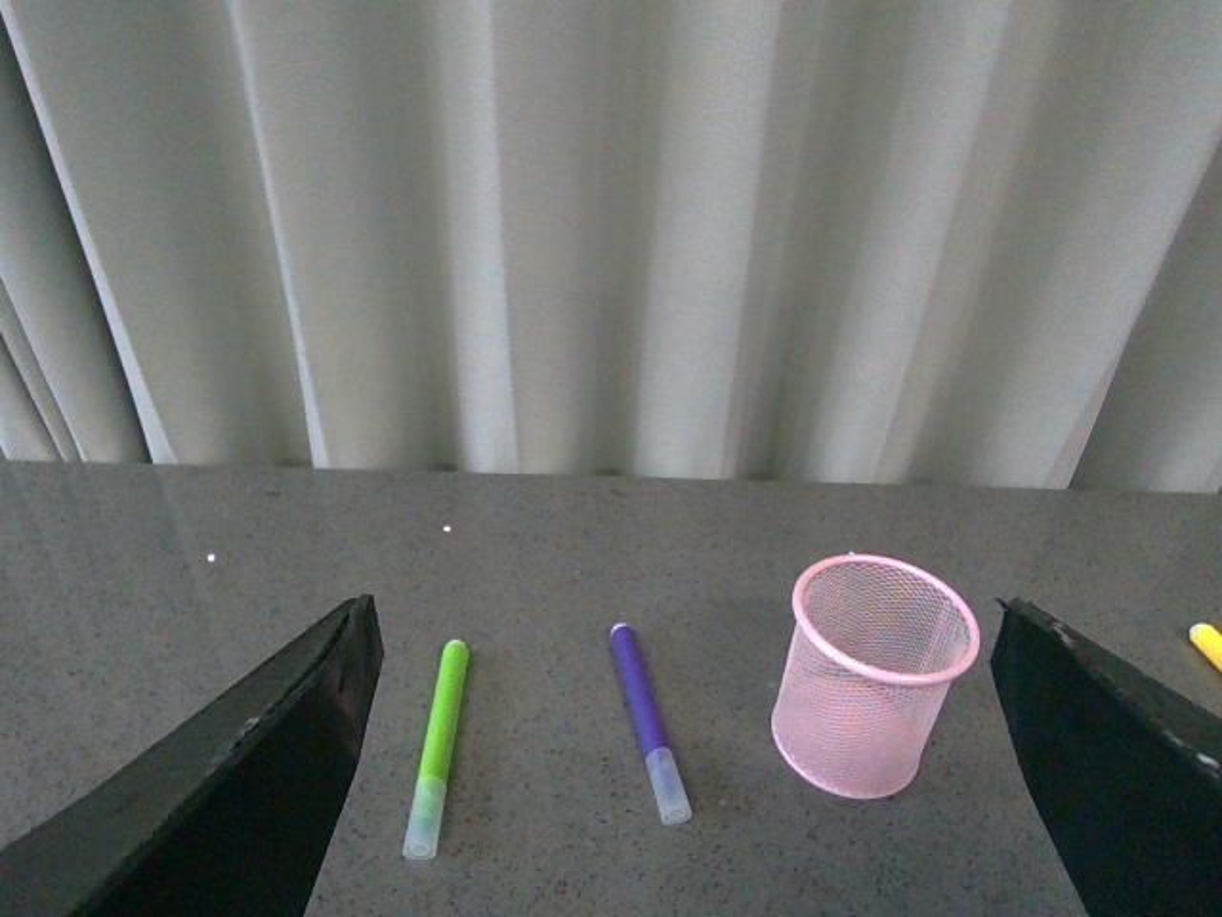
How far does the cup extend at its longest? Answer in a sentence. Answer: Taking its longest dimension, the cup measures about 0.124 m.
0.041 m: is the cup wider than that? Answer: yes
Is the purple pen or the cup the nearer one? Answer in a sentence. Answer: Looking at the purple pen and the cup, the camera sits closer to the cup.
